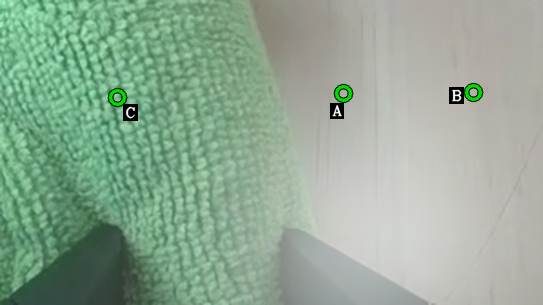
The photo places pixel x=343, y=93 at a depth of 13.3 cm.
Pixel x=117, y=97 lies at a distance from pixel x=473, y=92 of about 8.0 cm.
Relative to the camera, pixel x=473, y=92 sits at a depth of 13.9 cm.
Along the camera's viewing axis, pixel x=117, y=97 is 9.9 cm out.
